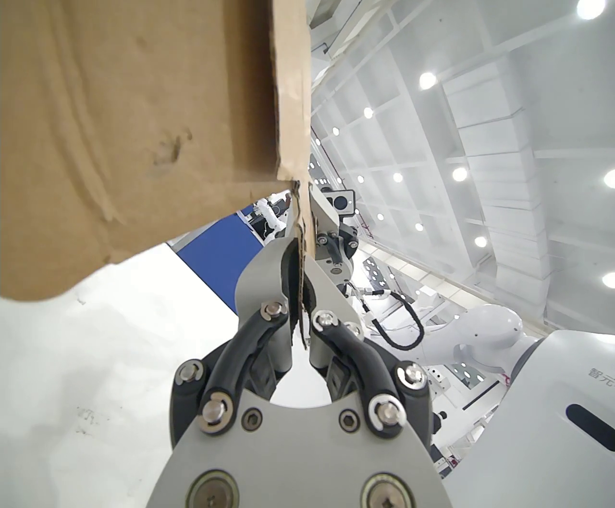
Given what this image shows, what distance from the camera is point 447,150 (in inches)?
201.12

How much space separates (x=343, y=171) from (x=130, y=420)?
888.9 cm

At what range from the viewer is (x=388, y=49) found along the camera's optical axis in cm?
438.9

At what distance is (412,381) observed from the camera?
0.070m

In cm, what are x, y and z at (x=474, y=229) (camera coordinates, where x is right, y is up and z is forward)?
(457.3, 80.6, 583.4)

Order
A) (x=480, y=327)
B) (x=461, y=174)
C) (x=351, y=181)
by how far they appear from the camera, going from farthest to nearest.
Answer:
1. (x=351, y=181)
2. (x=461, y=174)
3. (x=480, y=327)

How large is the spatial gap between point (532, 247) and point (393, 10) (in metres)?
5.358

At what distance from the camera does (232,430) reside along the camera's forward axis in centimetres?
5.7

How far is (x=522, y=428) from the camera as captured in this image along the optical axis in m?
0.295

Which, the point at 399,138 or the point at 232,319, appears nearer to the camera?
the point at 232,319

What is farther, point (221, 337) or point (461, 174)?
point (461, 174)

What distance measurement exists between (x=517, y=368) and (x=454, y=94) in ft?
18.353

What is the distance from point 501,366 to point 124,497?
2.008 feet

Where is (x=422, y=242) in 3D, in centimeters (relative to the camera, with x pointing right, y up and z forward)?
(402.4, 56.9, 744.8)

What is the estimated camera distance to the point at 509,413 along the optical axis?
12.81 inches

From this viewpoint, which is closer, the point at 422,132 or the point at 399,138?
the point at 422,132

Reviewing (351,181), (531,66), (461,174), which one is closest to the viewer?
(531,66)

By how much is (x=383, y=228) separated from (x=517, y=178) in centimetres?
454.3

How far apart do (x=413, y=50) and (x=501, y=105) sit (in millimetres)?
1921

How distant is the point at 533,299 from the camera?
5.158 m

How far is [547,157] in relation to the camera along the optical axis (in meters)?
3.430

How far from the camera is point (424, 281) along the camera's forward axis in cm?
774.9

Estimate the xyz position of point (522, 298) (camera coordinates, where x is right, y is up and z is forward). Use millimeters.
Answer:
(5559, -960, 5390)
